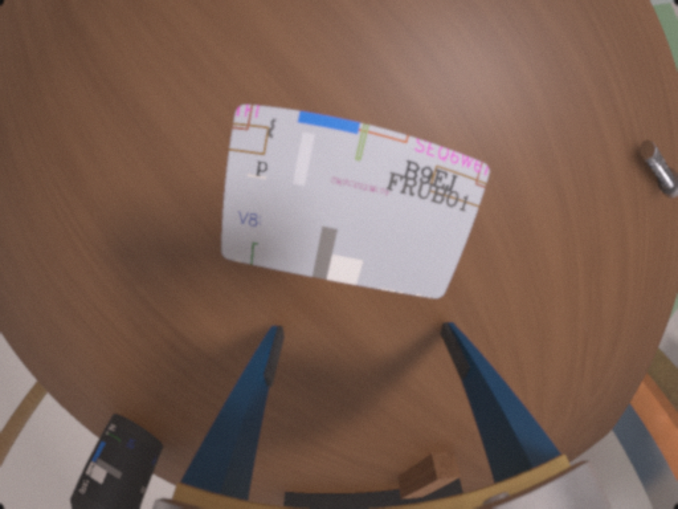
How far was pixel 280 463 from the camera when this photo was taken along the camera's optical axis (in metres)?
0.171

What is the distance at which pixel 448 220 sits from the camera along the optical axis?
0.084 meters

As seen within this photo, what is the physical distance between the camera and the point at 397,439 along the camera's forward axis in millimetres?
149

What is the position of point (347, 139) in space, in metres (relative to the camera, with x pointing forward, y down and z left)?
(0.073, -0.034, -0.003)

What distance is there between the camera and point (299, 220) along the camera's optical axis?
84 millimetres

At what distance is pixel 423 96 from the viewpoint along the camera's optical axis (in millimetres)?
68

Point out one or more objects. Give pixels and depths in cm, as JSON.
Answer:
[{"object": "box", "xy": [366, 499], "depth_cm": 20.8}, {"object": "block", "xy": [428, 475], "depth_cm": 15.4}, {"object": "card", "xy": [347, 200], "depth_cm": 8.1}]

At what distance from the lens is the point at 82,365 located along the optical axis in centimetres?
13.2

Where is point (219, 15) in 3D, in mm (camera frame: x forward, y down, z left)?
(54, -79, 40)

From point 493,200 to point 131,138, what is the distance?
137 mm

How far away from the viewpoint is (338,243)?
87 mm

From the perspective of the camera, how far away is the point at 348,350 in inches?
4.29

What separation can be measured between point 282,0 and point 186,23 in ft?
0.115
